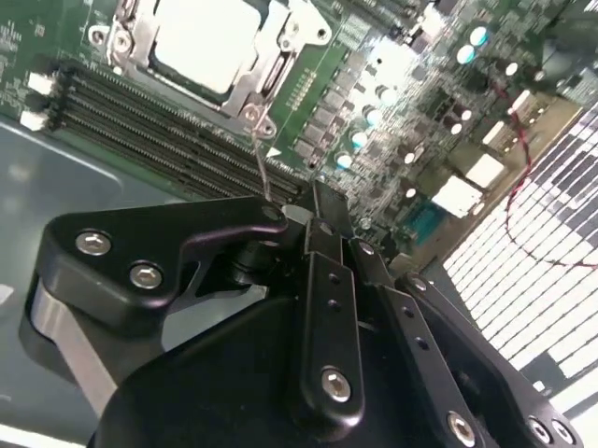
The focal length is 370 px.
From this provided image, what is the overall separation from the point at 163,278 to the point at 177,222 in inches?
0.79

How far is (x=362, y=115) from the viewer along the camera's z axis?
204mm

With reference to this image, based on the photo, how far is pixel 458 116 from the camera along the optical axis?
0.639ft

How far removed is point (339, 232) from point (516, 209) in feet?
0.350

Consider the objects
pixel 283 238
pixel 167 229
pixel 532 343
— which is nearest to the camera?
pixel 167 229

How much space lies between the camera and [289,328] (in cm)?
8.0

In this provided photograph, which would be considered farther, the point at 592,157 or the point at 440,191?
the point at 440,191

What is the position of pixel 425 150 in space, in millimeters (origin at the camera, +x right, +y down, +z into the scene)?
(75, -42, 215)

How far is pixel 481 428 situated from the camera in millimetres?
68

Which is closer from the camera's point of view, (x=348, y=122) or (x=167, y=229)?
(x=167, y=229)

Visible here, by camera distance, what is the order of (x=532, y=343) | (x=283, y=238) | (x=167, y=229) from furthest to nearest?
(x=532, y=343) → (x=283, y=238) → (x=167, y=229)

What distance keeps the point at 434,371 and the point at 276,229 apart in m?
0.055

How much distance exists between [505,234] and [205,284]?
148 mm

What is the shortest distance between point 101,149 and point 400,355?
0.200 metres

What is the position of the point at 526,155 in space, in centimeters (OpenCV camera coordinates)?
(11.4, -3.3, 18.2)

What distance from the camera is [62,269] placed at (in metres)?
0.065

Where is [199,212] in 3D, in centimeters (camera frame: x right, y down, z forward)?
(-2.5, -0.3, 9.6)

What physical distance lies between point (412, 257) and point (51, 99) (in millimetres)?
216

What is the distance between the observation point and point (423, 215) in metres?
0.228

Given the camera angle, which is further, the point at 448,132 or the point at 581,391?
the point at 448,132

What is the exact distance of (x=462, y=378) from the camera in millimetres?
96

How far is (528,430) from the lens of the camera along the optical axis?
0.075m

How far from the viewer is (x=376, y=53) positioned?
7.43 inches
